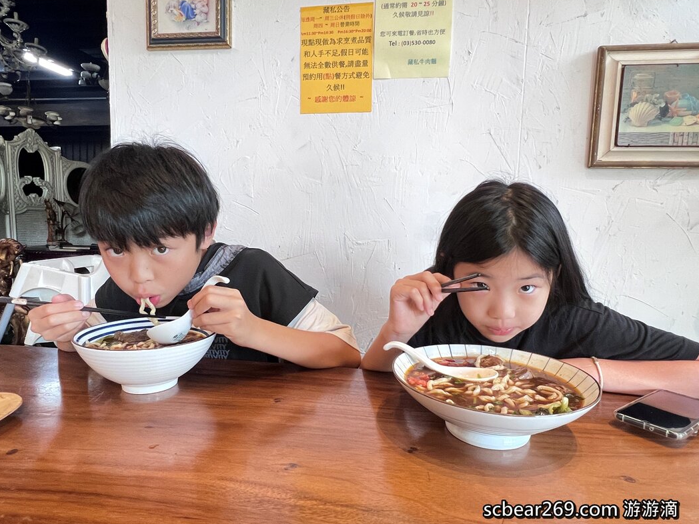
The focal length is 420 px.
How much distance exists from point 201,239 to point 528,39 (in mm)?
1314

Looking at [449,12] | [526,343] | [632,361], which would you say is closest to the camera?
[632,361]

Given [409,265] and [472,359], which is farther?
[409,265]

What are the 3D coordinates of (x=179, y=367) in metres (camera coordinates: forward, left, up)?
(0.89, 0.36, -0.22)

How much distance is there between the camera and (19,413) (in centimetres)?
84

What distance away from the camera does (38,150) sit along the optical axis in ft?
17.2

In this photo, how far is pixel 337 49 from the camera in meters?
1.62

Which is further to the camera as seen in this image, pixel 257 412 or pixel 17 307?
pixel 17 307

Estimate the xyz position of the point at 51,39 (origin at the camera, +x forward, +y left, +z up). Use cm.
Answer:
(475, 334, 250)

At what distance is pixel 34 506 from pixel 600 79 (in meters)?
1.82

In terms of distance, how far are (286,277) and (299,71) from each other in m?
0.86

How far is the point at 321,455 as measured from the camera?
687 mm

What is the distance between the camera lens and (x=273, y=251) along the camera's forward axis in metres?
1.79

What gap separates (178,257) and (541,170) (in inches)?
50.1

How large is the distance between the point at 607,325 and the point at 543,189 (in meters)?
0.60

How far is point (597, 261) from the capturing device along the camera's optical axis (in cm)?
154

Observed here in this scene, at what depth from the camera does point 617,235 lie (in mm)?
1516

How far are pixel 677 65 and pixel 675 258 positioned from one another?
25.6 inches

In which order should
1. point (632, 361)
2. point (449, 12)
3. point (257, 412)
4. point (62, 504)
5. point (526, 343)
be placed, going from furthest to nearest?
point (449, 12)
point (526, 343)
point (632, 361)
point (257, 412)
point (62, 504)

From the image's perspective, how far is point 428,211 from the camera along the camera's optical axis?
1635 millimetres

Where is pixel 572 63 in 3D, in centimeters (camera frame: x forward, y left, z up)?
(147, -78, 70)

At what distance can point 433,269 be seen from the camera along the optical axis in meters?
1.24
